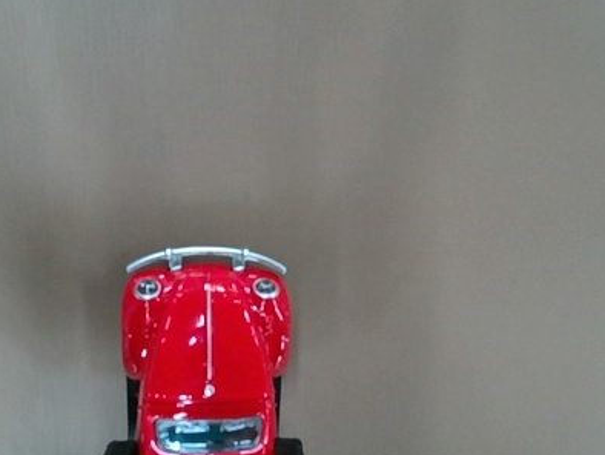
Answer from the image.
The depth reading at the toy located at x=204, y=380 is 5.6 inches.
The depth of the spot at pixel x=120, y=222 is 6.1 inches.
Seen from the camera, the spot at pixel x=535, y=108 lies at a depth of 7.2 inches.
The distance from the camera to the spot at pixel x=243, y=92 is 6.3 inches.
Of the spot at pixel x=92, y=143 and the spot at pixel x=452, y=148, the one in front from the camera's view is the spot at pixel x=92, y=143.
